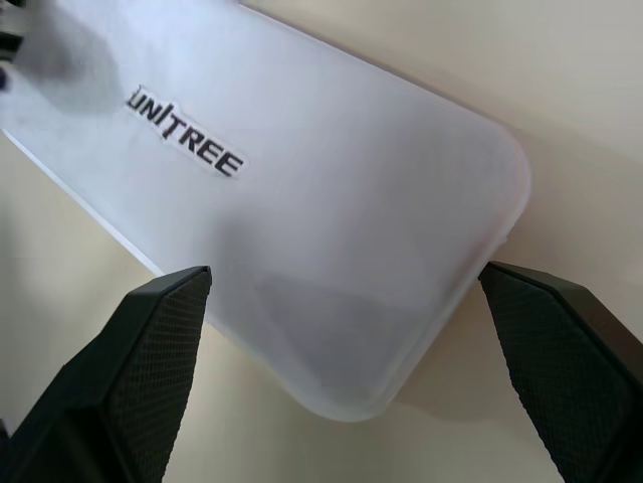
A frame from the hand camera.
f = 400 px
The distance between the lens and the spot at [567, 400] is 68 millimeters.
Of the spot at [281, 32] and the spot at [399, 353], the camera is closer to the spot at [399, 353].
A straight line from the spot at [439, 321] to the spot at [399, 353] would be 12 millimeters long.
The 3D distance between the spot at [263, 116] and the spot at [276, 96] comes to 8 millimeters.
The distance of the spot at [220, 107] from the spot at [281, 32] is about 32 millimeters.
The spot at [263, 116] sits 128 millimeters from the camera.
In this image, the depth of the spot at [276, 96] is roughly 127 millimeters.
